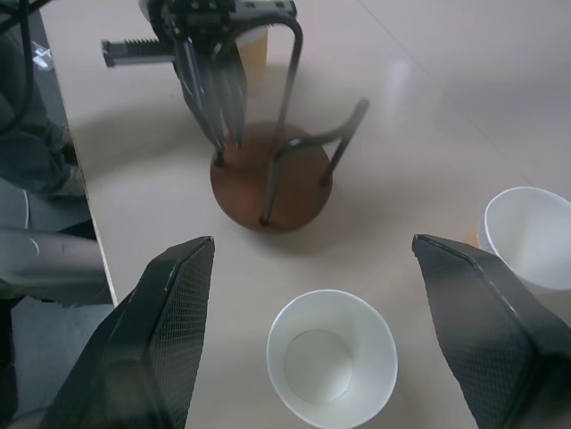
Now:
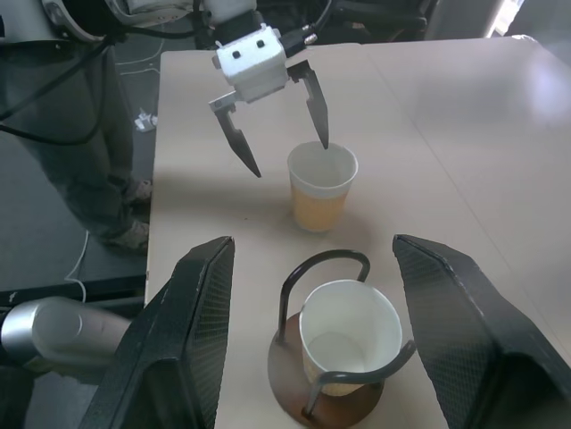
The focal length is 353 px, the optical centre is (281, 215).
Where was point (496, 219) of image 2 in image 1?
[419, 44]
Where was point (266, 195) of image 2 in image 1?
hidden
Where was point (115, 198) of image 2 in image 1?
[40, 146]
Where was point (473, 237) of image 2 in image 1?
[399, 65]
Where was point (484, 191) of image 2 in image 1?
[404, 21]
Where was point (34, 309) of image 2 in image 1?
out of view
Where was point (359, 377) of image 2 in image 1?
moved
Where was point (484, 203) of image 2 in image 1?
[406, 32]
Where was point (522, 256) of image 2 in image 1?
[446, 72]
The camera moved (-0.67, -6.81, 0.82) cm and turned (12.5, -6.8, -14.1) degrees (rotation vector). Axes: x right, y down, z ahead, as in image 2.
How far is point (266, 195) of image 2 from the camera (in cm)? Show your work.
In image 1: hidden, so can't triangulate
Depth ≈ 43.9 cm
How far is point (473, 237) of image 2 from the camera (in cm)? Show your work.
In image 1: (399, 65)
Lens distortion: small
With the camera's turn undone = (399, 65) rotated by (-12.5, 6.8, 14.1) degrees = (463, 181)
Parallax in y = 181 - 237 = -56 px
Pixels from centre = 181 - 215 = -34 px
Depth = (focal length * move down - pixels from centre * move ahead) / parallax = (353 * (-6.81) - (-34) * 0.82) / (-56) = (-2403.93 - (-27.88)) / (-56) = -2376.05 / (-56) = 42.4 cm
